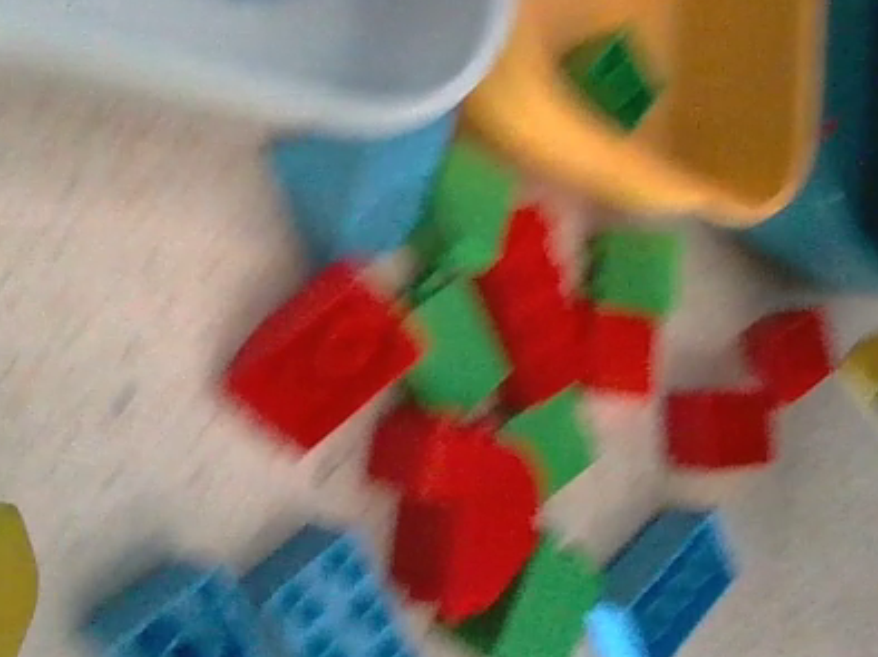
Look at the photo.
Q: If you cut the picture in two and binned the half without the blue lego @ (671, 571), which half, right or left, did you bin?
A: left
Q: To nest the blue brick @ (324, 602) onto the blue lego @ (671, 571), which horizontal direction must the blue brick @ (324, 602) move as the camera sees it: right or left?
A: right
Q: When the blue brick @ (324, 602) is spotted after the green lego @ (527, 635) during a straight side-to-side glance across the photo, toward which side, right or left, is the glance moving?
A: left
